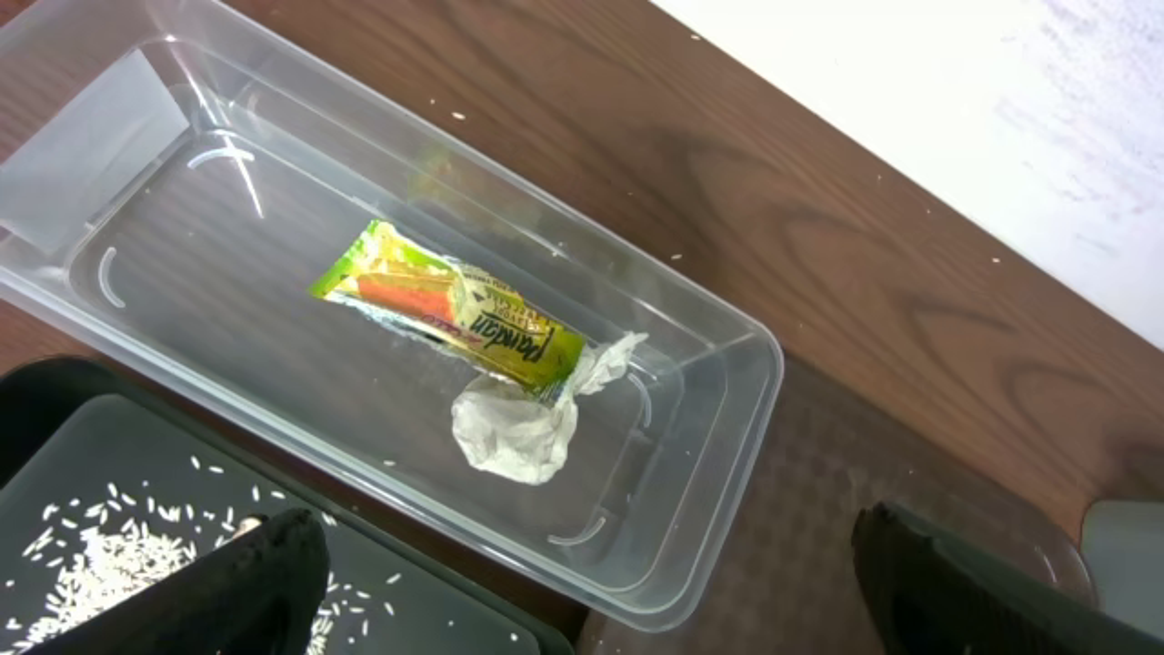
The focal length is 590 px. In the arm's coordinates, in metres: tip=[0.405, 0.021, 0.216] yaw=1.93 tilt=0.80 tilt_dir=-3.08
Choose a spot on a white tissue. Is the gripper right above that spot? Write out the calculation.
White tissue: at (511, 430)
Where the gripper would land: (461, 520)
Offset right in the picture ≈ 0.020 m
Offset up in the picture ≈ 0.042 m
Picture right, in the arm's axes = (cos(yaw), sin(yaw)) = (cos(1.93), sin(1.93)) = (-0.352, 0.936)
Picture up, in the arm's axes = (-sin(yaw), cos(yaw)) = (-0.936, -0.352)
Move = offset right * picture right + offset up * picture up = 0.020 * (-0.352, 0.936) + 0.042 * (-0.936, -0.352) = (-0.046, 0.004) m
New position = tip + move = (0.405, 0.021) + (-0.046, 0.004) = (0.359, 0.025) m
Distance to move = sqrt((-0.046)^2 + 0.004^2) = 0.046 m
Lined up (within 0.02 m)? 0.046 >= 0.02, so no
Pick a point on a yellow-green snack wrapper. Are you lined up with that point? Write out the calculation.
Yellow-green snack wrapper: at (430, 297)
Where the gripper would land: (461, 520)
Offset right in the picture ≈ -0.023 m
Offset up in the picture ≈ 0.108 m
Picture right, in the arm's axes = (cos(yaw), sin(yaw)) = (cos(1.93), sin(1.93)) = (-0.352, 0.936)
Picture up, in the arm's axes = (-sin(yaw), cos(yaw)) = (-0.936, -0.352)
Move = offset right * picture right + offset up * picture up = -0.023 * (-0.352, 0.936) + 0.108 * (-0.936, -0.352) = (-0.093, -0.060) m
New position = tip + move = (0.405, 0.021) + (-0.093, -0.060) = (0.312, -0.039) m
Distance to move = sqrt((-0.093)^2 + (-0.060)^2) = 0.111 m
Lined up (within 0.02 m)? 0.111 >= 0.02, so no
